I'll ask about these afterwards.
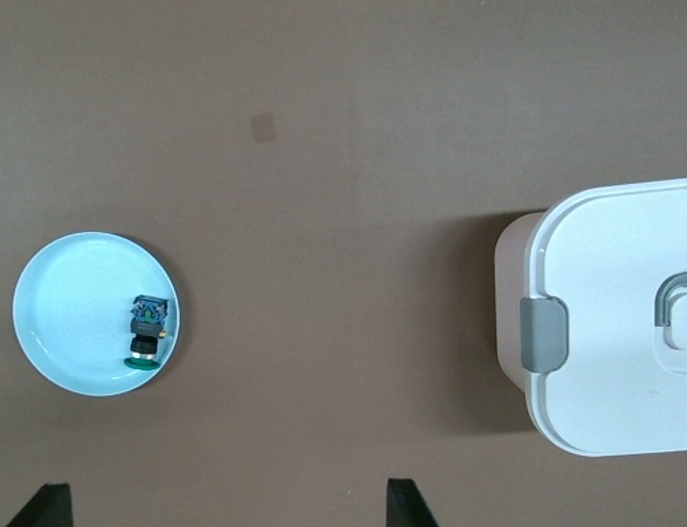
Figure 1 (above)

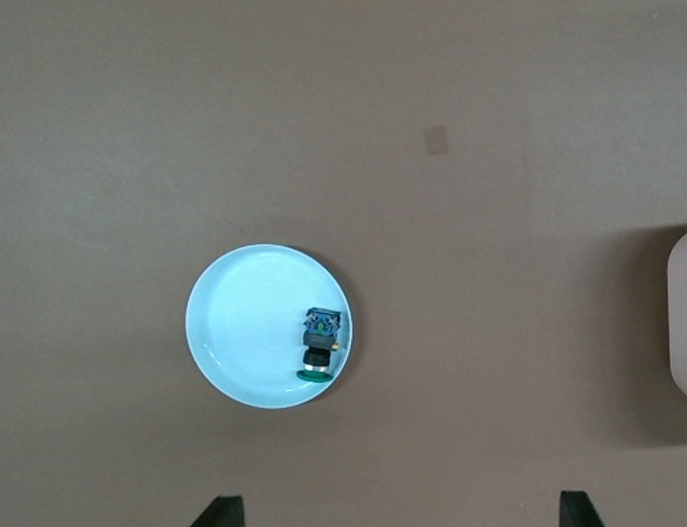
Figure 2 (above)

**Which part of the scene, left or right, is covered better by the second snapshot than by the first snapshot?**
left

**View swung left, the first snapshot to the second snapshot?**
yes

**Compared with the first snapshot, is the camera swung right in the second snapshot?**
no

